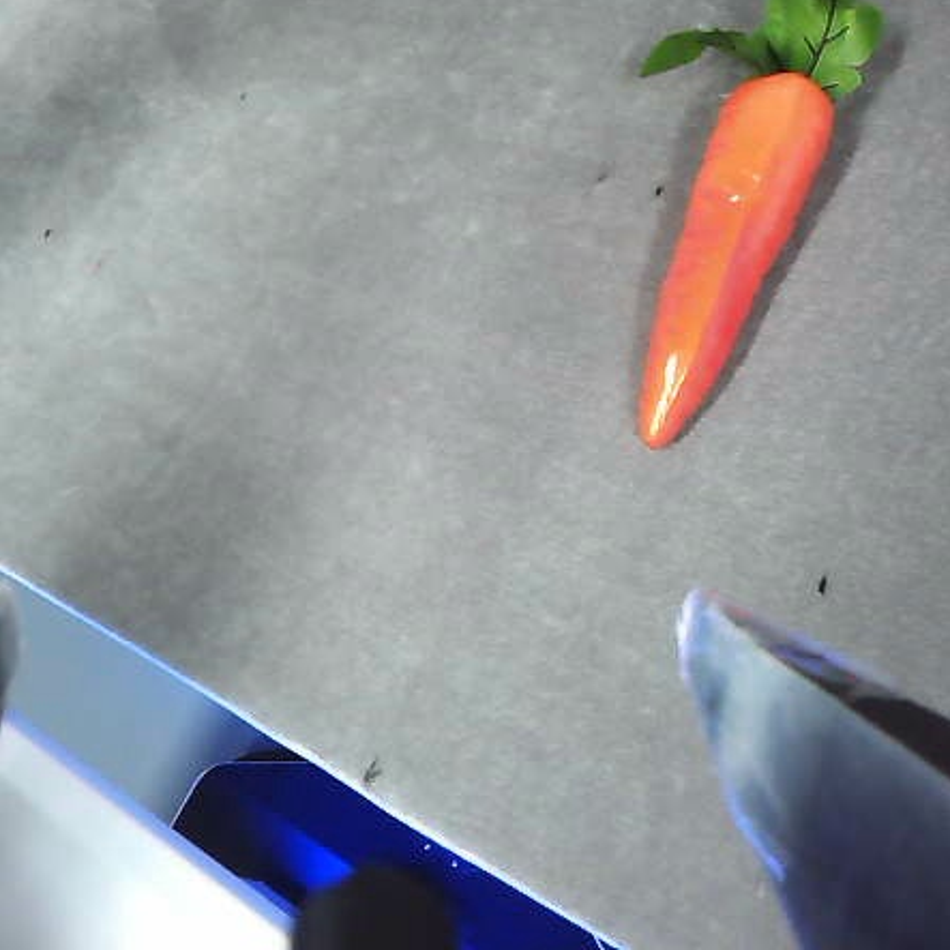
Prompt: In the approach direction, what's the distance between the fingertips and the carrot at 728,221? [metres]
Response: 0.226

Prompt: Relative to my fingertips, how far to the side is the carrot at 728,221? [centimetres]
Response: right: 12.9

